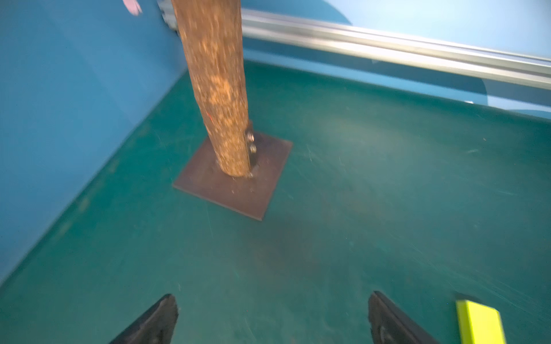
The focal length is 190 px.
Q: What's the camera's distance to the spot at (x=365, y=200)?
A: About 26.9 centimeters
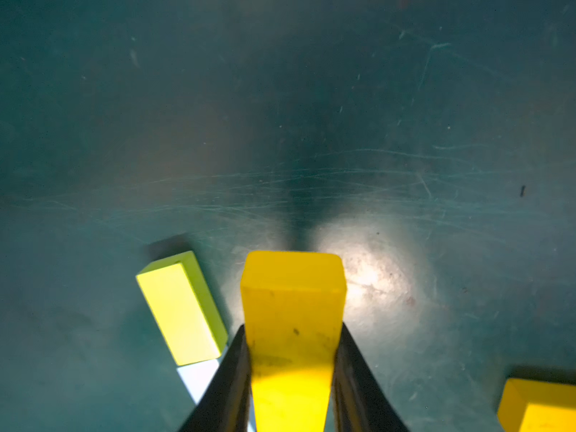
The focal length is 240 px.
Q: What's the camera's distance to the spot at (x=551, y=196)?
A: About 11.9 centimeters
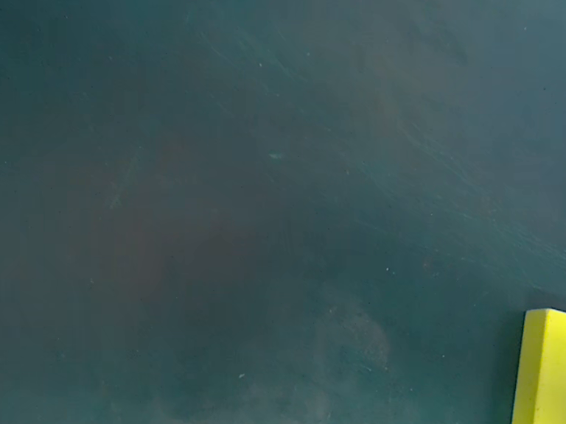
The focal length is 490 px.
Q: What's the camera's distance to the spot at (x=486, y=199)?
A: About 20.5 centimeters
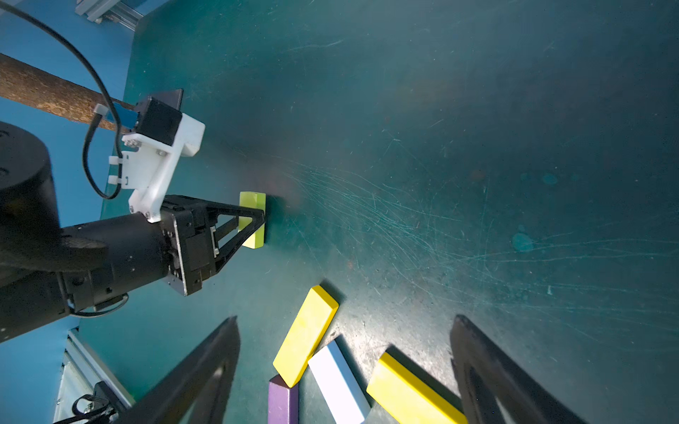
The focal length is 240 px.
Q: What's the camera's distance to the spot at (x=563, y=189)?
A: About 16.4 centimeters
